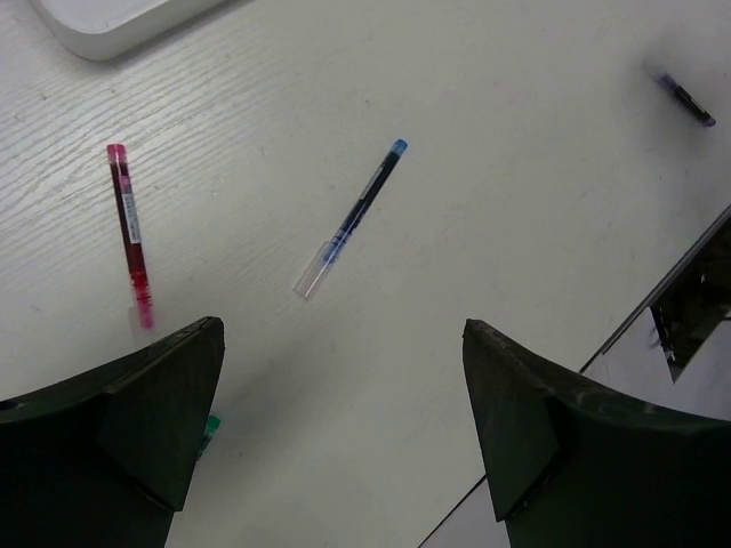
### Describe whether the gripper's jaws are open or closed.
The gripper's jaws are open.

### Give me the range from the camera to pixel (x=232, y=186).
29.8 cm

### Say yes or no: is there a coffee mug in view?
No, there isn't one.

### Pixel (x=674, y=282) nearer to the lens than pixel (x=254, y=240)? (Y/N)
N

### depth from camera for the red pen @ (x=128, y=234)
26.7 cm

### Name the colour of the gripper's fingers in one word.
Black

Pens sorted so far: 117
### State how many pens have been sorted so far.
117 pens

